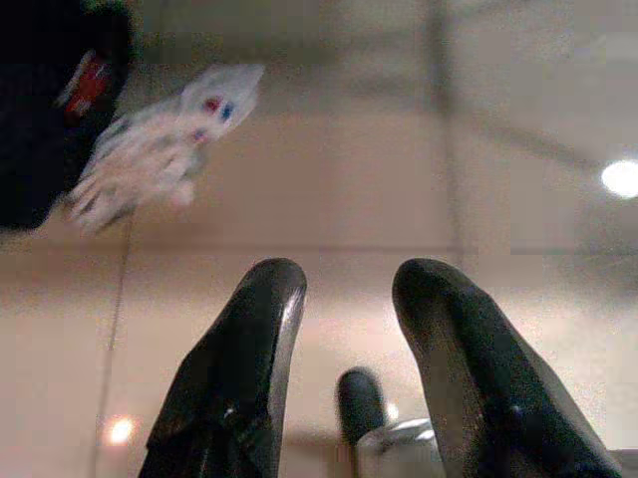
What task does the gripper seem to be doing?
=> It seems to be moving over a tiled floor, perhaps to pick up litter.
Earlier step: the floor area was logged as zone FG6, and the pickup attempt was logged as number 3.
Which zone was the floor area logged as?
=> The floor area was logged as zone FG6.
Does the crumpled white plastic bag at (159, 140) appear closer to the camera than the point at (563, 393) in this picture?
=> no
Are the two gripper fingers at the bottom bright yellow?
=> No, they are black.
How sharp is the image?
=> Blurry and grainy, with bright reflections.
